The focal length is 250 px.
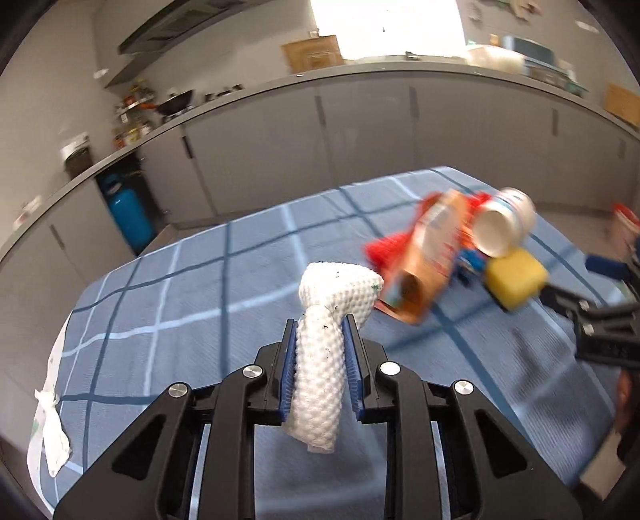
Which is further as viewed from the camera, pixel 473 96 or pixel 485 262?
pixel 473 96

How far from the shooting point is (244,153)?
1203mm

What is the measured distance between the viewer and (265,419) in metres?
0.063

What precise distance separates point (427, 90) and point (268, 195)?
1.015m

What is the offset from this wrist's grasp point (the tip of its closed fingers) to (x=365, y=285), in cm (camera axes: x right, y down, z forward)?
(2.6, -2.2, 0.3)

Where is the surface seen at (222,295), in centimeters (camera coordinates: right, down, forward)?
(-11.7, 4.0, 28.7)

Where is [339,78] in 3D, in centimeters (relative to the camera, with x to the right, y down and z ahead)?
(9.8, -81.3, 86.8)

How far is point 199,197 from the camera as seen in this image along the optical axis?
1441 mm

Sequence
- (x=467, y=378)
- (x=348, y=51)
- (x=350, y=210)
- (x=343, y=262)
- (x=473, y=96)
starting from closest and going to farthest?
1. (x=467, y=378)
2. (x=343, y=262)
3. (x=350, y=210)
4. (x=473, y=96)
5. (x=348, y=51)

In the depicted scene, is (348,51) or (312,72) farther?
(348,51)

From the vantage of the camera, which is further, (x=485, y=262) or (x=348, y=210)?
(x=348, y=210)

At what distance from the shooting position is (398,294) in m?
0.210

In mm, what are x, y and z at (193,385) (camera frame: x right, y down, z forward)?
(-120, 119, 197)

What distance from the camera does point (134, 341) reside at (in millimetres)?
247

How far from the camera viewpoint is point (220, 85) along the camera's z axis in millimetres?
1382

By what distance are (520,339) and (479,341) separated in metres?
0.046

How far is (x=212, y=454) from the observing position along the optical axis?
0.040 m

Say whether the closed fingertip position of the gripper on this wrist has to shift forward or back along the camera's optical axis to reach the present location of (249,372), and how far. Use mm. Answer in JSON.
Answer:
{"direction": "back", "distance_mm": 56}

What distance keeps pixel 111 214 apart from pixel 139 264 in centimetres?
119.2

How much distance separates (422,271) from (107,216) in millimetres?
1640

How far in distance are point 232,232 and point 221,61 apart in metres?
1.747

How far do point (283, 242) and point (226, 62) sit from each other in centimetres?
179.8

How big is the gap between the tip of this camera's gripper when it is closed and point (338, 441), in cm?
9.4

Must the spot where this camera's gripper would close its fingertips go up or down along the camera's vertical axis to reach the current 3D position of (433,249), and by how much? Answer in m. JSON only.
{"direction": "up", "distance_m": 0.047}

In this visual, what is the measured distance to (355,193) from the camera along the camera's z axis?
1.336 ft

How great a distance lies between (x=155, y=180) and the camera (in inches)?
54.75

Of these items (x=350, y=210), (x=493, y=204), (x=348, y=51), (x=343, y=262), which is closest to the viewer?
(x=493, y=204)
